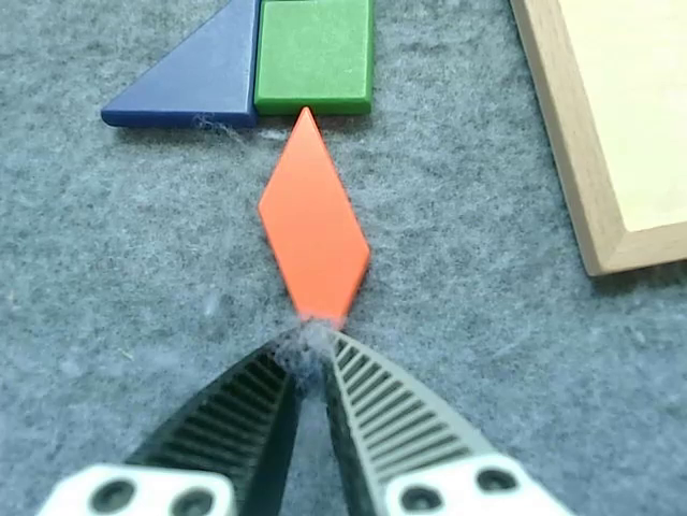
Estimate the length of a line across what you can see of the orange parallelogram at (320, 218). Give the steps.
True size ≈ 2.5 cm
Edge pixels: (269, 240), (351, 205)
Apparent size = √((351 − 269)² + (240 − 205)²) = 89 px
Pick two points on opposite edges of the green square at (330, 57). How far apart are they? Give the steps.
True size ≈ 3.4 cm
Edge pixels: (257, 57), (373, 57)
Apparent size = 373 − 257 = 116 px
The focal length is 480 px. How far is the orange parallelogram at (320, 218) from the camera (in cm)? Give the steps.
Depth = focal length × true size ÷ apparent size = 480 × 2.5 ÷ 89 = 13.5 cm
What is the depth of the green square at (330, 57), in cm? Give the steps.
Depth = focal length × true size ÷ apparent size = 480 × 3.4 ÷ 116 = 14.1 cm
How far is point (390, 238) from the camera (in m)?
0.141
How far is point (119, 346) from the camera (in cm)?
14.0
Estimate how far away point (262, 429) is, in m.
0.094
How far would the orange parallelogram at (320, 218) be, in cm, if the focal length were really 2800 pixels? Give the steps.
Depth = focal length × true size ÷ apparent size = 2800 × 2.5 ÷ 89 = 78.7 cm
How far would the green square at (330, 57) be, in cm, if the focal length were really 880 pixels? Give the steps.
Depth = focal length × true size ÷ apparent size = 880 × 3.4 ÷ 116 = 25.8 cm
